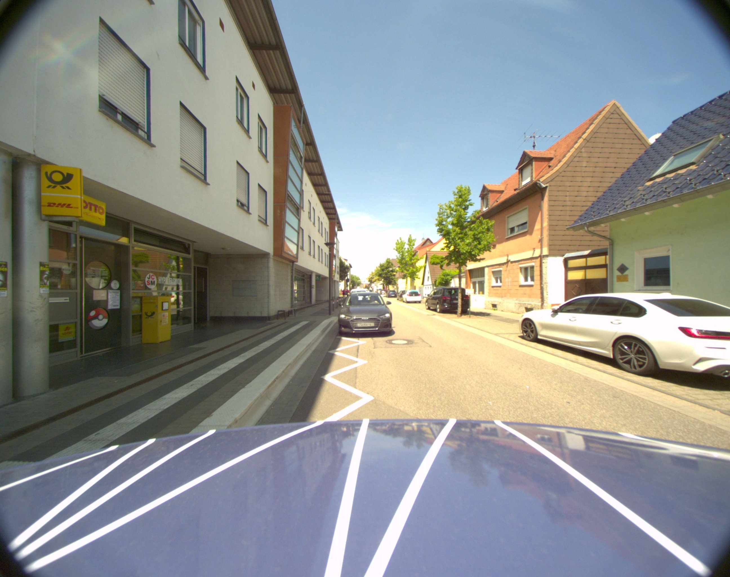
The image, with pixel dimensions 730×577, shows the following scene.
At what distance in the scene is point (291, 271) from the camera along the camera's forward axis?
48.2 feet

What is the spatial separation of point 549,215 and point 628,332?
34.2 feet

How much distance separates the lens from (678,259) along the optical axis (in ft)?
25.2

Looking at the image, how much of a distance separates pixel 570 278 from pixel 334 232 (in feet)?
80.0

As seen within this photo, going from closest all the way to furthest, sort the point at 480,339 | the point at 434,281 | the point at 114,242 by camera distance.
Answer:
the point at 114,242, the point at 480,339, the point at 434,281

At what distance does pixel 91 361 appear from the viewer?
5.43 meters

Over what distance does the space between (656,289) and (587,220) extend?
326cm

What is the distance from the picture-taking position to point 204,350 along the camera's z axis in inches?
259

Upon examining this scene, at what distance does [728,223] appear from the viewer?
6652 mm

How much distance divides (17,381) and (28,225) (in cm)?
197

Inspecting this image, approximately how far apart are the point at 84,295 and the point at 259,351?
3.62 metres

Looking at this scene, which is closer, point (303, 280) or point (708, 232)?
point (708, 232)

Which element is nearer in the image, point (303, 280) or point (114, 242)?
point (114, 242)

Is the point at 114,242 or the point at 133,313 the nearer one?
the point at 133,313

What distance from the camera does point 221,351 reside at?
21.2ft

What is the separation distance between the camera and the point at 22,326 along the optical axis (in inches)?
128

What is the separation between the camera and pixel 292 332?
9.20 m

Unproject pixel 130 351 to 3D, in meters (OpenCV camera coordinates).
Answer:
(-5.72, 1.45, 6.21)

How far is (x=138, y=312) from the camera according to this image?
643 cm

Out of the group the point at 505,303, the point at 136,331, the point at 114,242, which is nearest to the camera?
the point at 136,331

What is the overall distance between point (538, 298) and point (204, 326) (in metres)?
16.3

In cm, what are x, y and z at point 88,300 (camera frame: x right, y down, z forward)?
(-577, 19, 531)

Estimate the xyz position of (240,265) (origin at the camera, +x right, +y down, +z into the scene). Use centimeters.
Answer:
(-557, -115, 1140)
